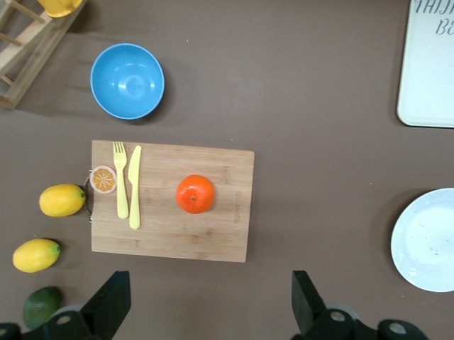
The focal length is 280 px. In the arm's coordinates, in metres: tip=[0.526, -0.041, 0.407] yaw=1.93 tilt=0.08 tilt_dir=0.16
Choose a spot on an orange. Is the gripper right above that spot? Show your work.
Orange: pixel (194, 193)
Spot straight below the gripper: (227, 171)
Offset right in the image: about -0.059 m
Offset up in the image: about -0.030 m
Image right, in the arm's axes = (cos(yaw), sin(yaw)) = (cos(1.93), sin(1.93)) = (-0.352, 0.936)
Image up, in the arm's axes = (-sin(yaw), cos(yaw)) = (-0.936, -0.352)
Move = offset right * image right + offset up * image up = -0.059 * (-0.352, 0.936) + (-0.030) * (-0.936, -0.352) = (0.049, -0.045) m
Goal = tip + move = (0.526, -0.041) + (0.049, -0.045) = (0.575, -0.086) m
Distance to move = sqrt(0.049^2 + (-0.045)^2) = 0.067 m
Lined up (within 0.02 m)? 0.067 >= 0.02, so no
